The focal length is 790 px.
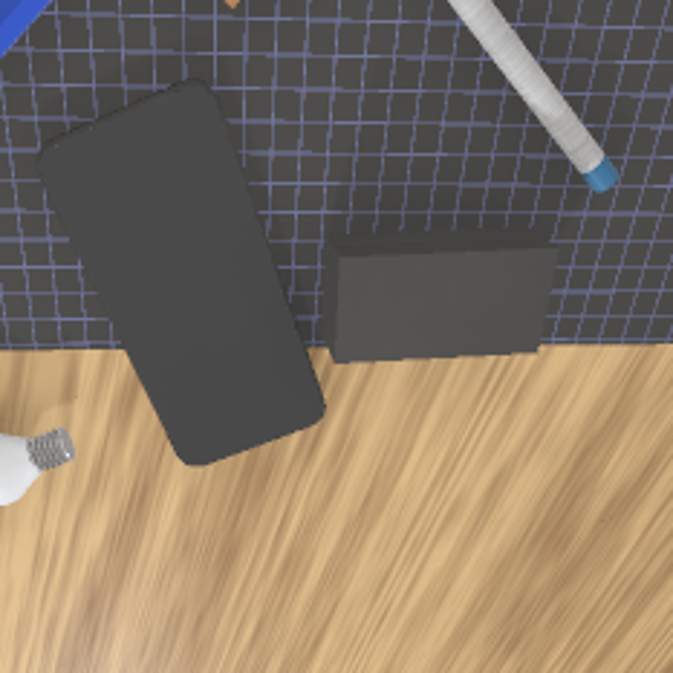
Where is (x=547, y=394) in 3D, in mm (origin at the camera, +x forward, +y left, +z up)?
(413, -103, -33)

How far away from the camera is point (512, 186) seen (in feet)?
1.22

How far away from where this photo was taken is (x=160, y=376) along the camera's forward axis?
1.185 ft

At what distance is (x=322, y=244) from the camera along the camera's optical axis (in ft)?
1.19

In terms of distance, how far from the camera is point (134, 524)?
397 millimetres

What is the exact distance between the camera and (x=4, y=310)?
1.131 feet

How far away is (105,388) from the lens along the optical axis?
14.45 inches

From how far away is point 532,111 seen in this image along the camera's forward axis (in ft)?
1.17

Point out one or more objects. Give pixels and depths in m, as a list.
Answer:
- bulb (10, 463): 0.340 m
- pen (524, 73): 0.343 m
- phone (186, 270): 0.346 m

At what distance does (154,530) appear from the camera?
400 millimetres
